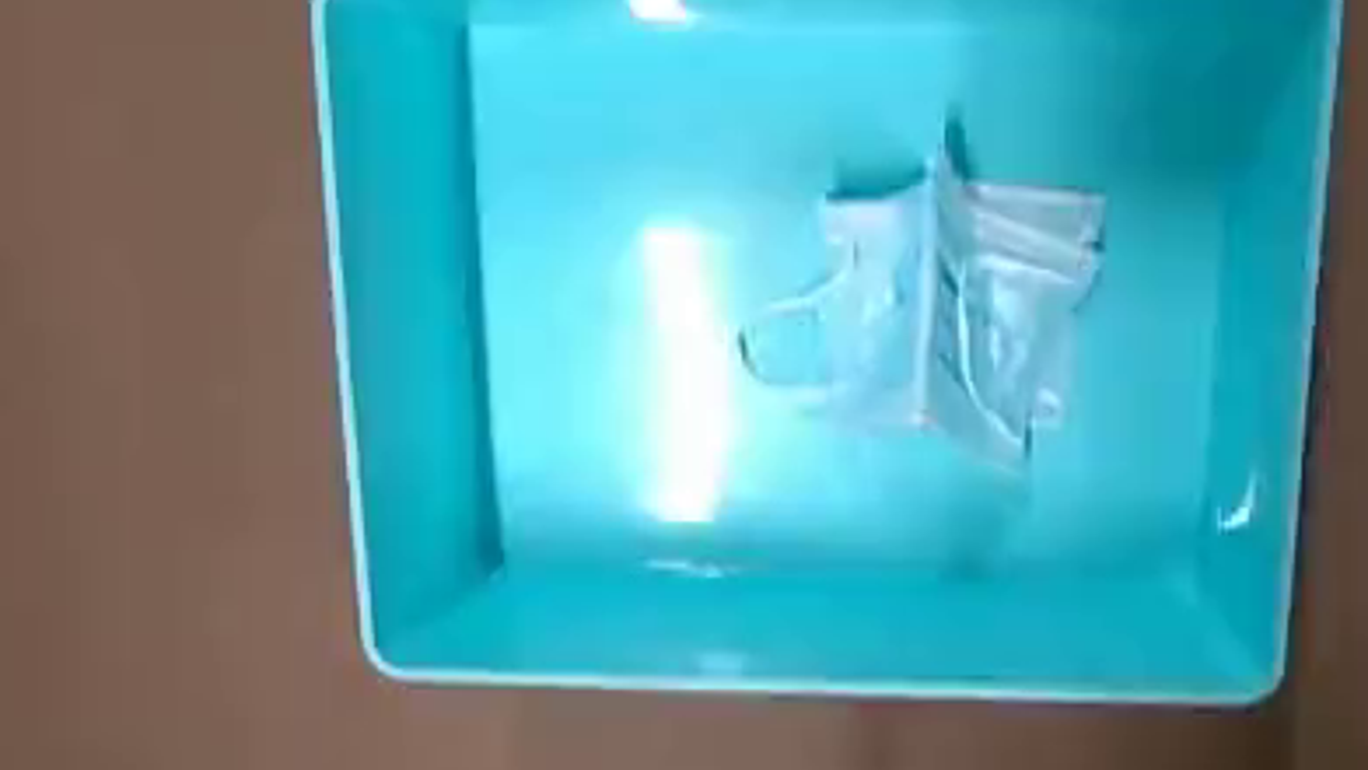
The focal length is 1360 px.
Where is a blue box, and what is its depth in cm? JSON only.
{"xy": [582, 159], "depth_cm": 53.4}
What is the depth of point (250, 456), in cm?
57.2
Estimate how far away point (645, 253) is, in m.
0.541
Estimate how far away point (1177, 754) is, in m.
0.576
